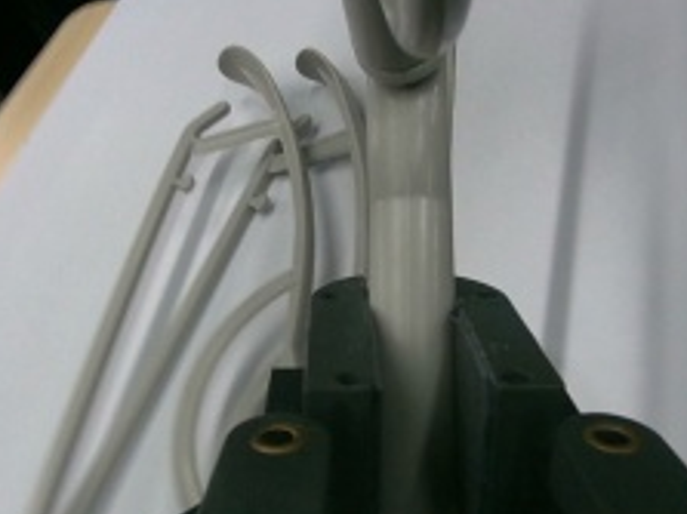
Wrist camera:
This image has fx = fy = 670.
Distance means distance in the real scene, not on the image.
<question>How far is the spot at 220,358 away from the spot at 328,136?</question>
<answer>132 mm</answer>
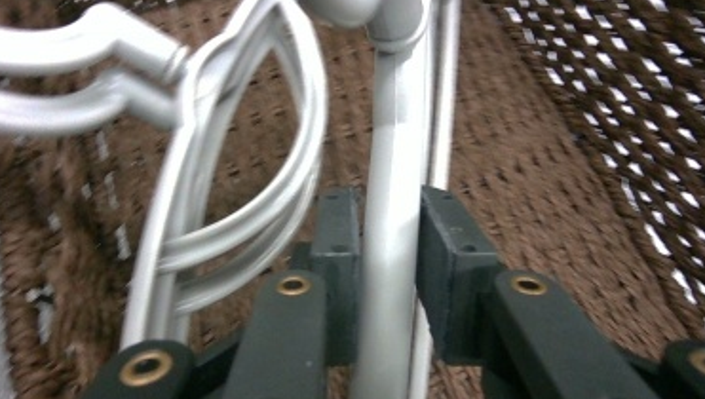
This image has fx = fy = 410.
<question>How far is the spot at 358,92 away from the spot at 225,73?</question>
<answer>94 mm</answer>
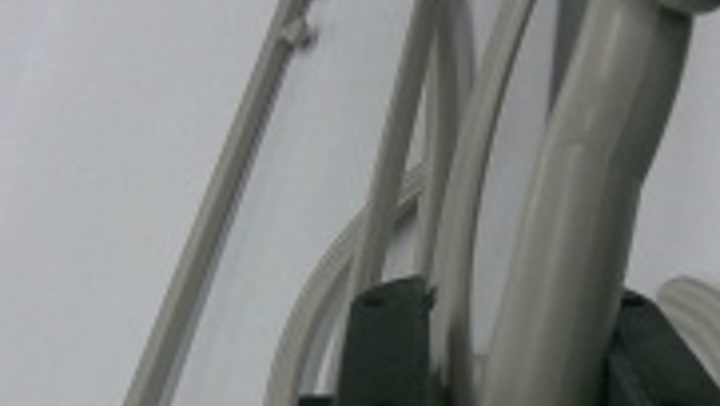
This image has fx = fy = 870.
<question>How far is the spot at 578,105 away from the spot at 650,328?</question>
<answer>25 mm</answer>
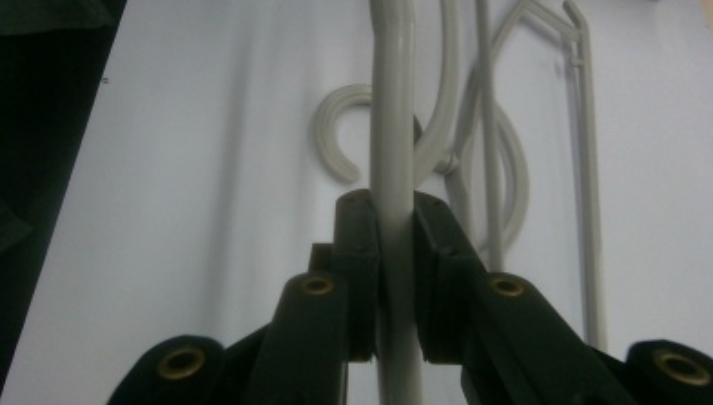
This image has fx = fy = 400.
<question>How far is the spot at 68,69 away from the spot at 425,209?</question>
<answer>282 mm</answer>
